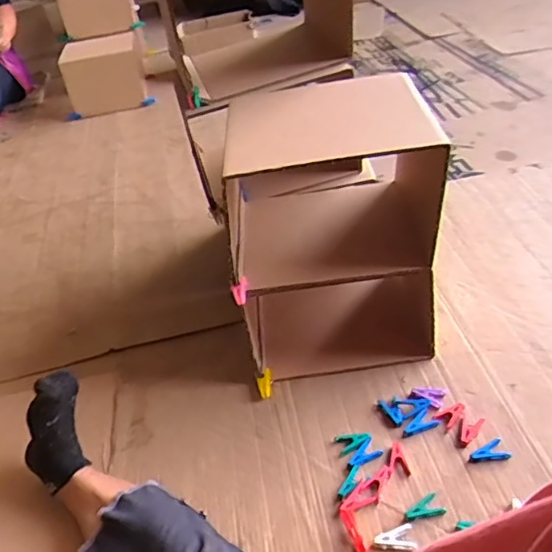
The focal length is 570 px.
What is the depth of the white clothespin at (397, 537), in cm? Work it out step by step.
Edges: (372, 544), (417, 544)
True span ≈ 5.8 cm
Span in the image = 417 - 372 = 45 px
Depth = focal length * true span / span in the image = 570 * 5.8 / 45 = 73.5 cm
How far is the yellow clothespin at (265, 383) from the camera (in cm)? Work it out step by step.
Edges: (264, 370), (269, 397)
True span ≈ 4.8 cm
Span in the image = sqrt((269 - 264)^2 + (397 - 370)^2) = 27 px
Depth = focal length * true span / span in the image = 570 * 4.8 / 27 = 101.3 cm
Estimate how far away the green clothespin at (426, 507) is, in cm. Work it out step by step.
Edges: (404, 516), (436, 495)
True span ≈ 5.2 cm
Span in the image = sqrt((436 - 404)^2 + (516 - 495)^2) = 38 px
Depth = focal length * true span / span in the image = 570 * 5.2 / 38 = 78.0 cm
